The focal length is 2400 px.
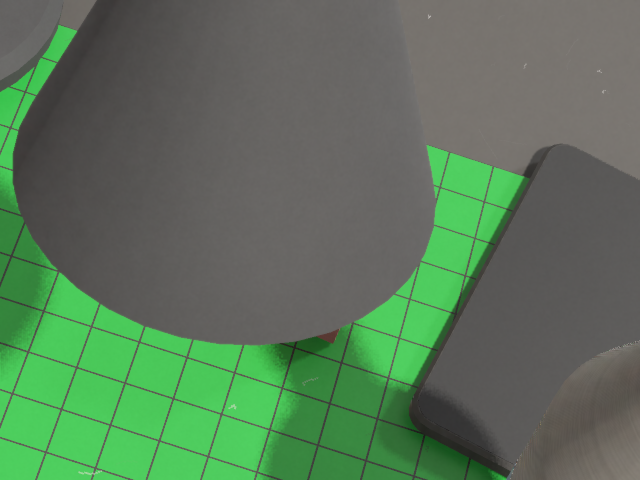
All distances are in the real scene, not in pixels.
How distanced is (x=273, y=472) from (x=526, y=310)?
0.115 m

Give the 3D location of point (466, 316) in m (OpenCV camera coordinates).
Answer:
(0.053, 0.027, 0.862)

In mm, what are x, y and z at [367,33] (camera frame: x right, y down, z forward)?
(10, -43, 501)

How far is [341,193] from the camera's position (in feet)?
1.695

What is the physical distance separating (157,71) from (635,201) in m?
0.433

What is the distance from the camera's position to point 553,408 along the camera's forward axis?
63.4 centimetres

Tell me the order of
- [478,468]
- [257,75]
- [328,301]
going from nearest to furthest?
[257,75] → [328,301] → [478,468]

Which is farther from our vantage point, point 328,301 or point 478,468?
point 478,468

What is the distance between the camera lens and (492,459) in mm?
833

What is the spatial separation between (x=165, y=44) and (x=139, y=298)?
0.060 metres

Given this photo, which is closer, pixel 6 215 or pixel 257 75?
pixel 257 75

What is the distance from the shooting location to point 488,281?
872 mm

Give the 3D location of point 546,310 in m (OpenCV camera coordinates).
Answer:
(0.082, 0.026, 0.870)

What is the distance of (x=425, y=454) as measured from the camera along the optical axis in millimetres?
837

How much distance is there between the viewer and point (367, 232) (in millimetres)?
528

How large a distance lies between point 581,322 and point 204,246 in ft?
1.234

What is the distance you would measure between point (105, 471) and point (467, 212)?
0.585 ft

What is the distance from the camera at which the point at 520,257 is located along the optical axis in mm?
881

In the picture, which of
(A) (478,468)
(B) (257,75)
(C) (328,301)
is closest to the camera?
(B) (257,75)

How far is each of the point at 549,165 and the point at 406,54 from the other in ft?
1.265

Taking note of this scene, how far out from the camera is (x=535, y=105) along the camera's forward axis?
93.5cm

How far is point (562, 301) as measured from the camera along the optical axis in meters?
0.874
